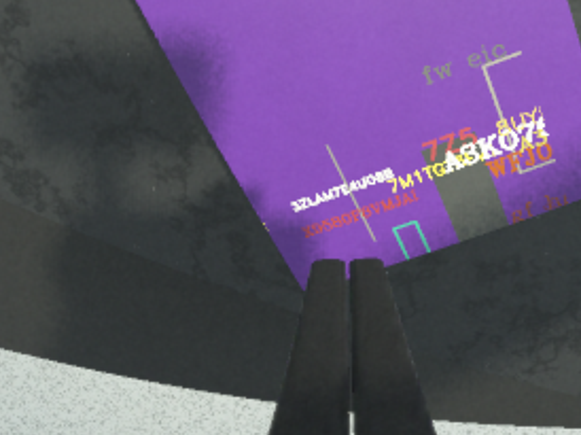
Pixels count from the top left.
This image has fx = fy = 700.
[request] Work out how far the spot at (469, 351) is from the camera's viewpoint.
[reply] 35.5 cm
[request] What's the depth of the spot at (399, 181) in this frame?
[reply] 26.3 cm
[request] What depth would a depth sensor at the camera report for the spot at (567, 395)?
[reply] 37.3 cm
